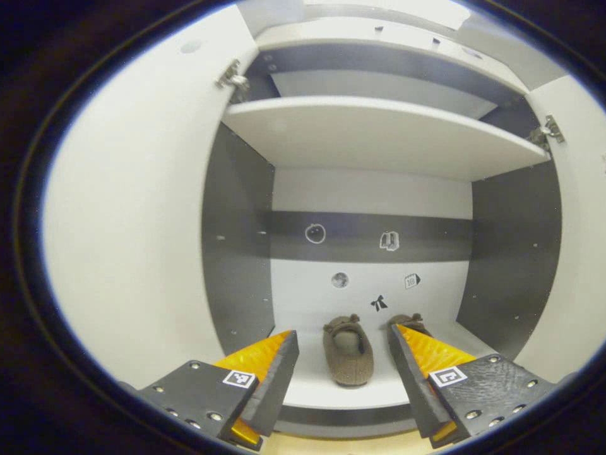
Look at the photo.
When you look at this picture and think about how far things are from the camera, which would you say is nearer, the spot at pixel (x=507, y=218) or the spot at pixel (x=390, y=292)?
The spot at pixel (x=507, y=218)

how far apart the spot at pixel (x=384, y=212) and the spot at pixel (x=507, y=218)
Approximately 0.287 m

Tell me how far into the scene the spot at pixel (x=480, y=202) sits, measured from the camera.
Approximately 0.345 m

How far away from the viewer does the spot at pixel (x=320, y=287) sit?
Approximately 0.440 m

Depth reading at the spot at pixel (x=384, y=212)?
Approximately 0.417 m

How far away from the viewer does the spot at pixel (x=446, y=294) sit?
Approximately 0.385 m

